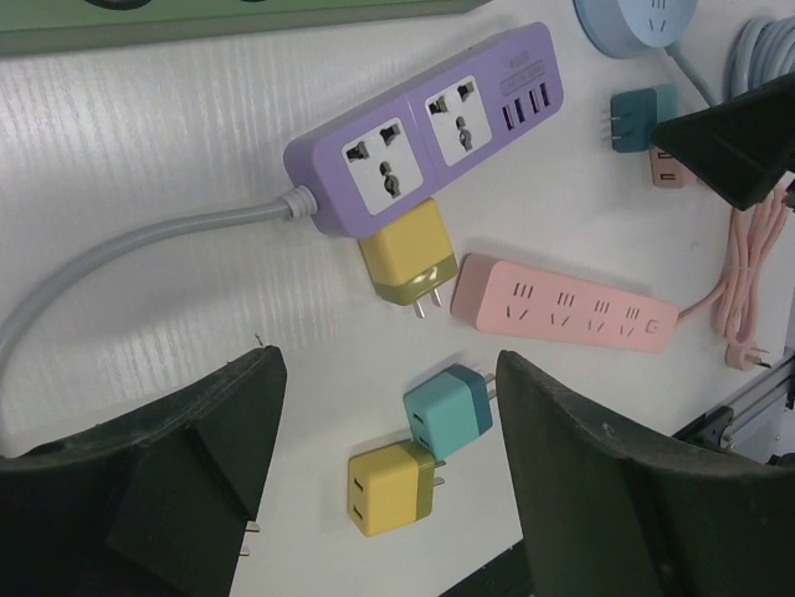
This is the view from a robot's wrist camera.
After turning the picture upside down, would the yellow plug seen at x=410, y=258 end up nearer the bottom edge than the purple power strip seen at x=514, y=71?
no
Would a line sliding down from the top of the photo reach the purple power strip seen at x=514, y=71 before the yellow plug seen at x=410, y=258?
yes
